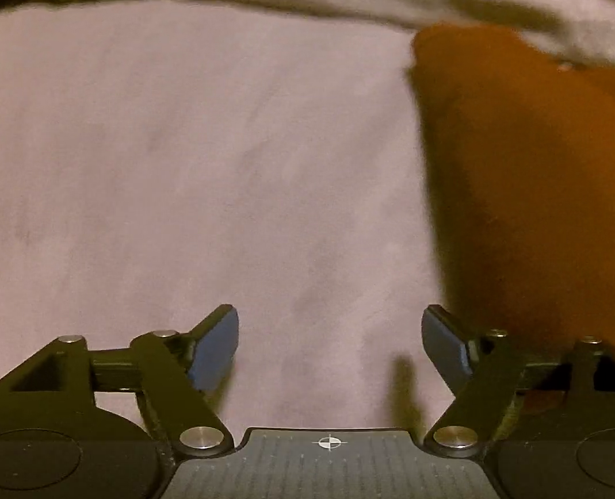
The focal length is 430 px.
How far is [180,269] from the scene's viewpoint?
0.656ft

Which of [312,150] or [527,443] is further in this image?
[312,150]

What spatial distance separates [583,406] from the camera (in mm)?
62

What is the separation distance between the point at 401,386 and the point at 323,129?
0.16 metres

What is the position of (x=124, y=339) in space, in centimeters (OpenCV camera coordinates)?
(-8.3, 4.2, 17.8)

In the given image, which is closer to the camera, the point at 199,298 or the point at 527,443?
the point at 527,443

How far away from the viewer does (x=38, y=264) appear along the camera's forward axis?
0.20 m

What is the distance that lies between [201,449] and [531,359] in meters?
0.07

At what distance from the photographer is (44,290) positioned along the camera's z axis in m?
0.19

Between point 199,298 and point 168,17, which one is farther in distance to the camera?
point 168,17

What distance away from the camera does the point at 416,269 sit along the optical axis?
0.660ft

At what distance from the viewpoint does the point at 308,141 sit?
24.8cm

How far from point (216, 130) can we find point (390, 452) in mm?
228

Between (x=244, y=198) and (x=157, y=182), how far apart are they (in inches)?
2.04

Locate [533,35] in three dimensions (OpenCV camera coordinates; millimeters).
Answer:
(196, -182, 297)

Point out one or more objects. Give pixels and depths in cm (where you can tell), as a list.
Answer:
- bed [125, 186]: 22.6 cm
- rust-brown garment [585, 197]

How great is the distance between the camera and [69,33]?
0.31 meters

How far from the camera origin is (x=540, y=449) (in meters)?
0.06
